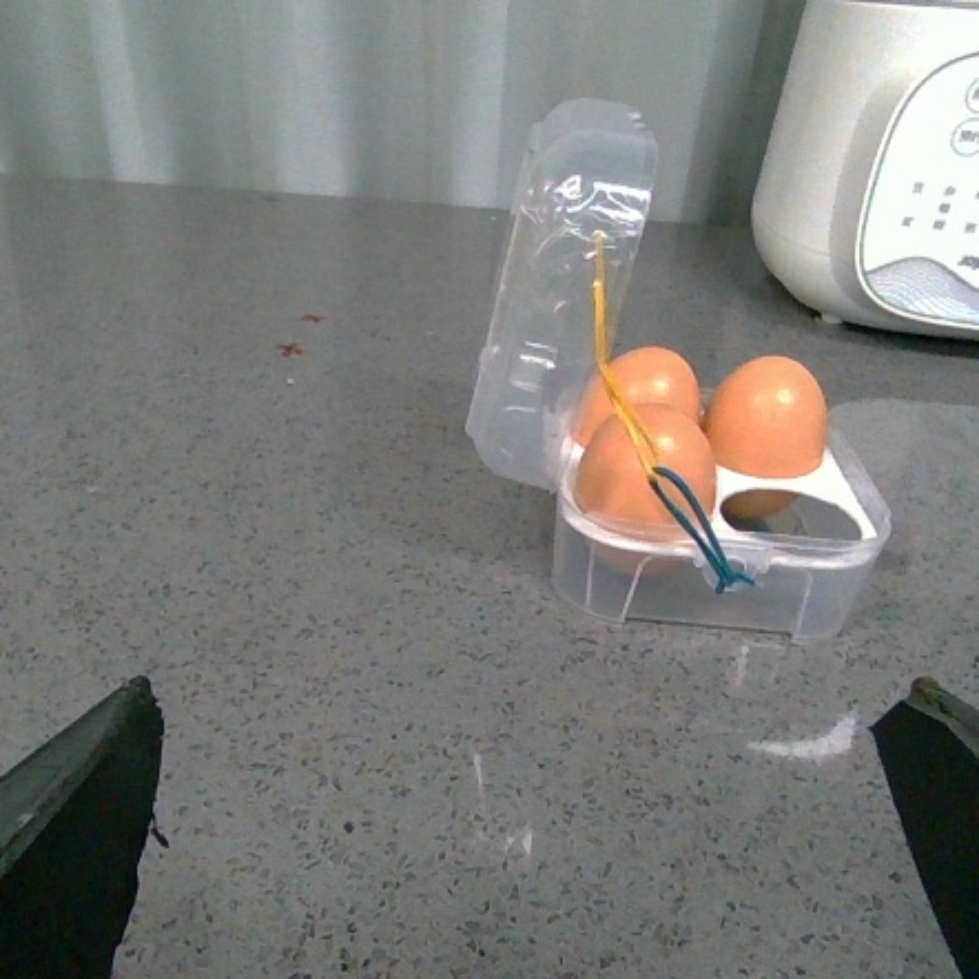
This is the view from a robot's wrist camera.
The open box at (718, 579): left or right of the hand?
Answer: Right.
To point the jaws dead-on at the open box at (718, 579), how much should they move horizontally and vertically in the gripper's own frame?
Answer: Right 6.7 cm; down 6.4 cm.
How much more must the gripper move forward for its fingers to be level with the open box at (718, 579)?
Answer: Approx. 12.4 cm.
